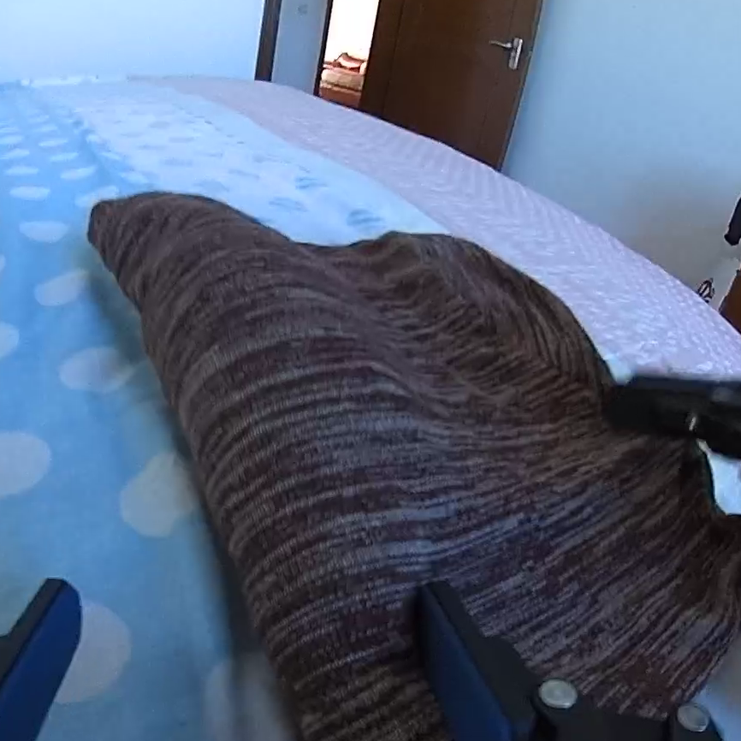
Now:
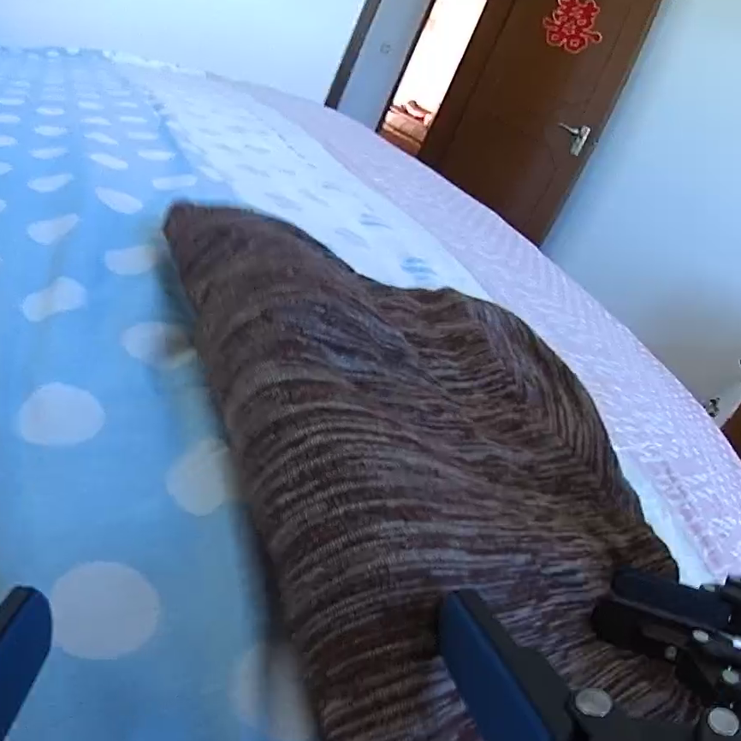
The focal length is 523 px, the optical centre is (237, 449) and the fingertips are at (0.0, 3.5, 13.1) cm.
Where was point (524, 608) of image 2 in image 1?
[513, 576]
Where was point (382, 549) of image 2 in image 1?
[336, 550]
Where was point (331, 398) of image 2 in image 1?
[281, 368]
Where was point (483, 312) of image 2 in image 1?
[432, 248]
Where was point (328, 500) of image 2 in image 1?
[275, 499]
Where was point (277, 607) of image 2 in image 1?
[242, 617]
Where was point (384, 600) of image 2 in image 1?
[340, 608]
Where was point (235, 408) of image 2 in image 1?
[186, 405]
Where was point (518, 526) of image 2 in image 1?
[507, 482]
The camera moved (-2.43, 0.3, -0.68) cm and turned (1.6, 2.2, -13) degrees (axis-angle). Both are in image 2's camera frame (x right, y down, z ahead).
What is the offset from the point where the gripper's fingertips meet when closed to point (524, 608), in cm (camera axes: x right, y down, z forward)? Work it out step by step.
In image 1: (513, 576)
Lens distortion: too large to triangulate
Depth ≈ 13.8 cm
Right of the camera ≈ 8.8 cm
Down from the camera ≈ 4.9 cm
From the fingertips = (right, down, depth) - fingertips = (8.8, 4.9, 13.8) - (0.0, 3.5, 13.1) = (8.8, 1.4, 0.7) cm
Is that point where the fingertips would close? no
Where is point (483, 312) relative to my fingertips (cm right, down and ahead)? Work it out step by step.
In image 1: (432, 248)
Lens distortion: too large to triangulate
Depth ≈ 24.8 cm
Right of the camera ≈ 12.9 cm
Down from the camera ≈ -7.2 cm
From the fingertips = (right, down, depth) - fingertips = (12.9, -7.2, 24.8) - (0.0, 3.5, 13.1) = (12.9, -10.7, 11.7) cm
Is that point where the fingertips would close? no
